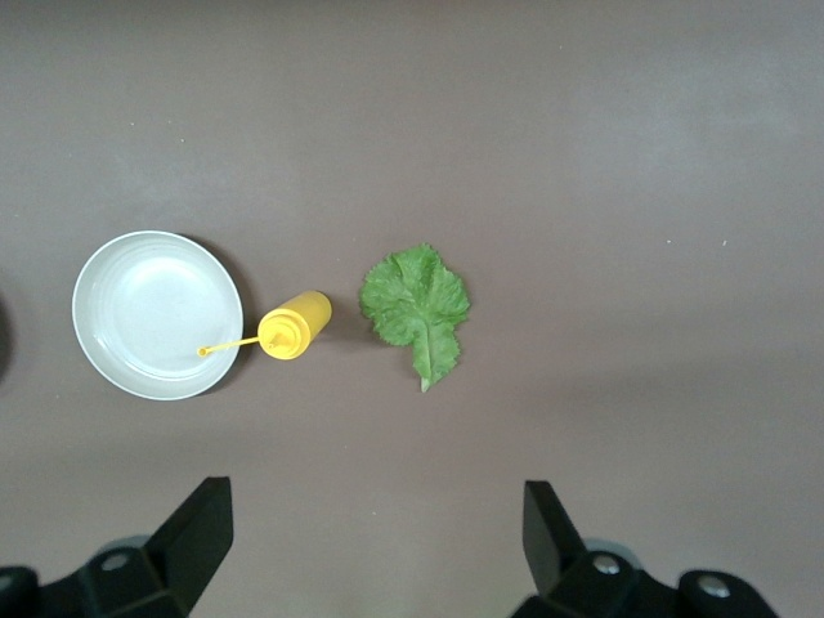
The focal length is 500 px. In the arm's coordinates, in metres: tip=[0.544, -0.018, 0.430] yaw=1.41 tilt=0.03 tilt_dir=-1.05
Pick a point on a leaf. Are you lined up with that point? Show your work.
Leaf: at (416, 301)
Going straight down, the gripper lands at: (410, 315)
Gap right in the image ≈ 0.007 m
Gap up in the image ≈ 0.015 m
Image right, in the arm's axes = (cos(yaw), sin(yaw)) = (cos(1.41), sin(1.41)) = (0.160, 0.987)
Image up, in the arm's axes = (-sin(yaw), cos(yaw)) = (-0.987, 0.160)
Move = gap right × image right + gap up × image up = 0.007 × (0.160, 0.987) + 0.015 × (-0.987, 0.160) = (-0.014, 0.009) m
Target = tip + move = (0.544, -0.018) + (-0.014, 0.009) = (0.530, -0.009) m
Distance to move = √((-0.014)² + 0.009²) = 0.017 m
Lined up (within 0.02 m)? 0.017 < 0.02, so yes
